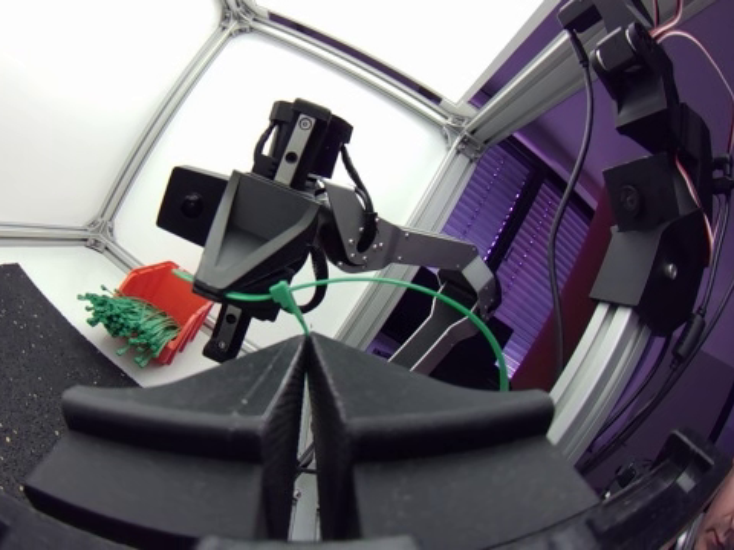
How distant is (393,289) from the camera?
0.82m

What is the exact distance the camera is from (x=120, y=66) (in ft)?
1.64

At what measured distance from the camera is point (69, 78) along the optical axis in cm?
39.1

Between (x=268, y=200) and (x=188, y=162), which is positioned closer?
(x=268, y=200)

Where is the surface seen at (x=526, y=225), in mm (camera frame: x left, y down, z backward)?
(-1324, -376, -2617)

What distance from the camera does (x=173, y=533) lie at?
2.2 centimetres

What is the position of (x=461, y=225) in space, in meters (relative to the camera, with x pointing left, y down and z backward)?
(-0.735, -0.370, -2.599)

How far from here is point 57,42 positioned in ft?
1.01

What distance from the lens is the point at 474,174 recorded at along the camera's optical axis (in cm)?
258.8

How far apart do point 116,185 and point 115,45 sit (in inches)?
15.82

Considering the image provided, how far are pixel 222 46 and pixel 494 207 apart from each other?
2357 millimetres

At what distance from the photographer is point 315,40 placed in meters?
0.75

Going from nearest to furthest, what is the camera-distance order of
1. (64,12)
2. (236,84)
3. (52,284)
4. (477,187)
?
(64,12) → (52,284) → (236,84) → (477,187)

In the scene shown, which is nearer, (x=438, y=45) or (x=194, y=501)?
(x=194, y=501)

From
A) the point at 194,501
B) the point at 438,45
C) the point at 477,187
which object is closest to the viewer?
the point at 194,501

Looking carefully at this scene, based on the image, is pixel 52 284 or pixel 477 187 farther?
pixel 477 187

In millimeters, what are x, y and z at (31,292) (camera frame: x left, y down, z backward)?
(540, 44, -368)

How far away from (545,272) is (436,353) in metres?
2.61

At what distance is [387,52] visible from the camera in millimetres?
681

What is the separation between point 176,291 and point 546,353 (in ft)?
7.52

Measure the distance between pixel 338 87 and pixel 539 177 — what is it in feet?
7.70

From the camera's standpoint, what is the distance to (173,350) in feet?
1.71

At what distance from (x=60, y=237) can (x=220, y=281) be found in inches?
32.12
